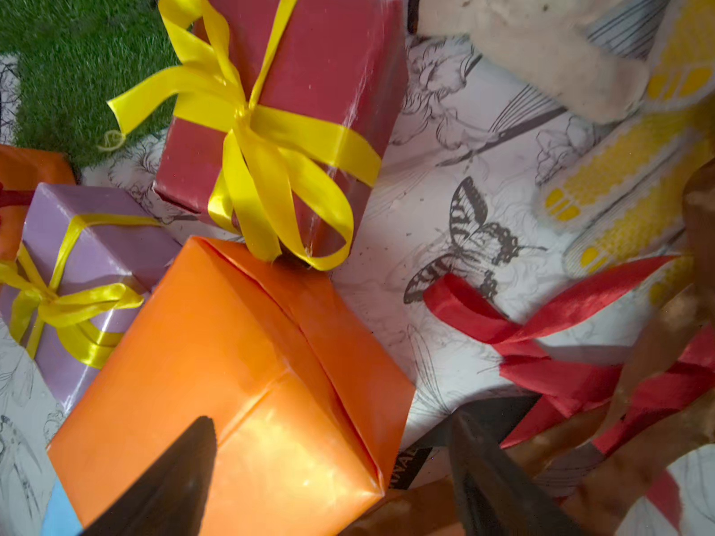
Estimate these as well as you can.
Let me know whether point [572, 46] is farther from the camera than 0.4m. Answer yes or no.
no
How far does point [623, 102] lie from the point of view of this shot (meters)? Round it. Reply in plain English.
Point [623, 102] is at a depth of 0.18m.
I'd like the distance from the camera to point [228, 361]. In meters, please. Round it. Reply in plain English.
The camera sees point [228, 361] at a depth of 0.14m.
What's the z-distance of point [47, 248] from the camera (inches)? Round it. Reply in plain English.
The distance from the camera to point [47, 248] is 9in.
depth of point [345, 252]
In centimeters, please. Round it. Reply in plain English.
Measured from the camera, point [345, 252] is 16cm away.
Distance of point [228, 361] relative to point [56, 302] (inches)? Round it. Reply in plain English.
The segment joining point [56, 302] and point [228, 361] has a length of 7in.
